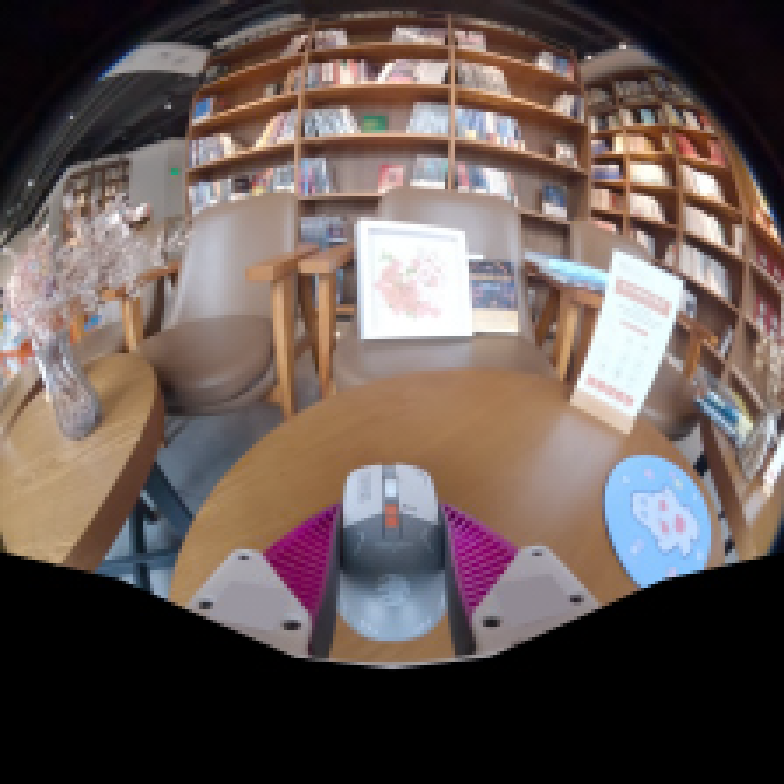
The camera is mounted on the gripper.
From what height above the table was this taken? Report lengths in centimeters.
21.6 cm

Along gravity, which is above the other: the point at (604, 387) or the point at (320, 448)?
the point at (604, 387)

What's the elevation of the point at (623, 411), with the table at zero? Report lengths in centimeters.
2.0 cm

